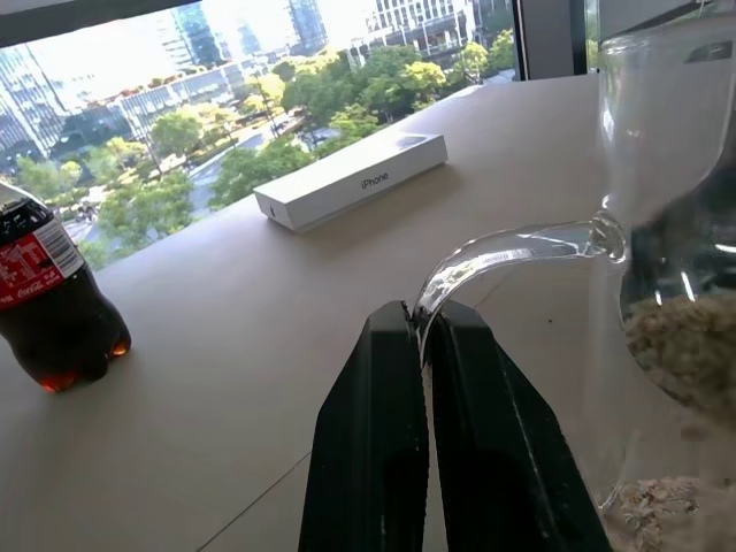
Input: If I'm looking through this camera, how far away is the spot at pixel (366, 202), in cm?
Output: Approximately 40.2 centimeters.
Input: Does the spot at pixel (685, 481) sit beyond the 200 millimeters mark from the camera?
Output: No.
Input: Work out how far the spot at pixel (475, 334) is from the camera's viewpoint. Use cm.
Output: Approximately 7.8 centimeters.
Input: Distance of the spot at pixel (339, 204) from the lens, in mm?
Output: Approximately 408 millimeters.
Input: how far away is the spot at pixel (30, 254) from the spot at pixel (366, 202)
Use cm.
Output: Approximately 24.6 centimeters.
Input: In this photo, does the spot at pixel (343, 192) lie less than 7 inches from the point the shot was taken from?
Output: No.
